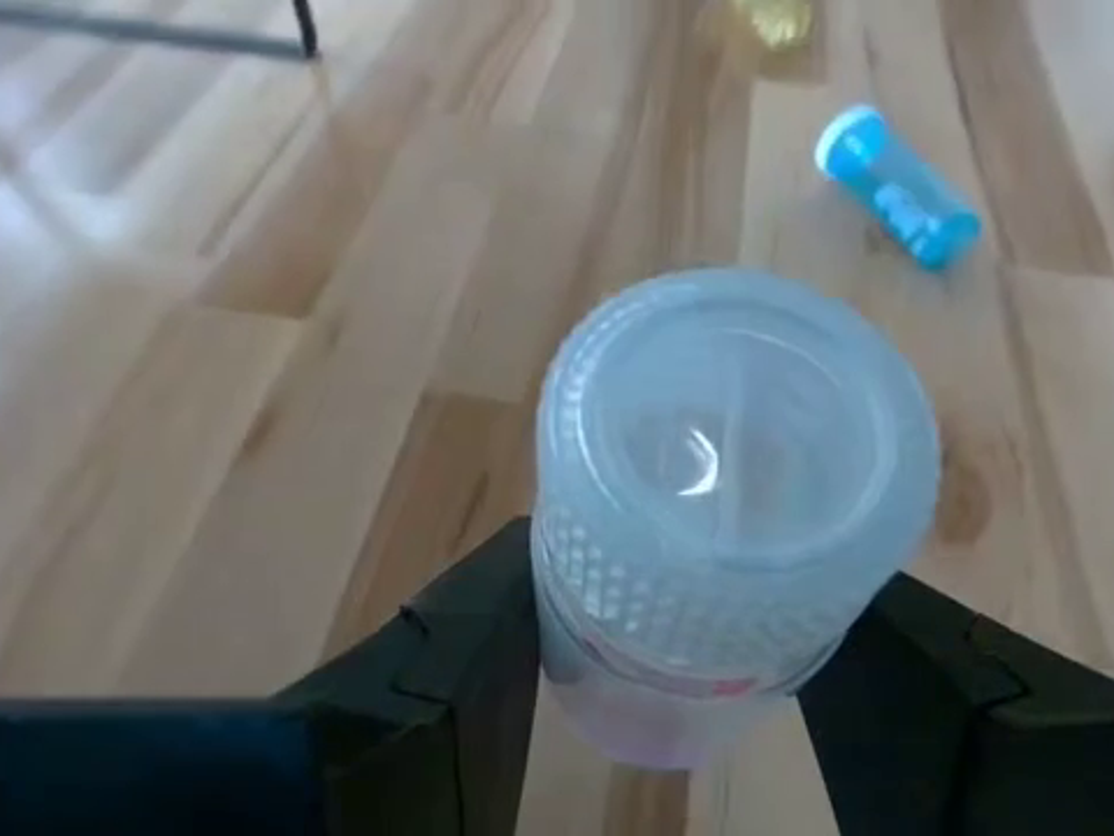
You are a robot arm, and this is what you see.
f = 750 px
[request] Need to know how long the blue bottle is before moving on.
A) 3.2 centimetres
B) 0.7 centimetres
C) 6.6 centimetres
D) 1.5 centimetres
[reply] C)
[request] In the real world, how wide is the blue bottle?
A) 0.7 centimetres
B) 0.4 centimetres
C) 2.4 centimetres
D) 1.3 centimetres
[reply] C)
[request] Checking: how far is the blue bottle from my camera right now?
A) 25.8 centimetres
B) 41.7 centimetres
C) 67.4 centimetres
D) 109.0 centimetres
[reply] A)
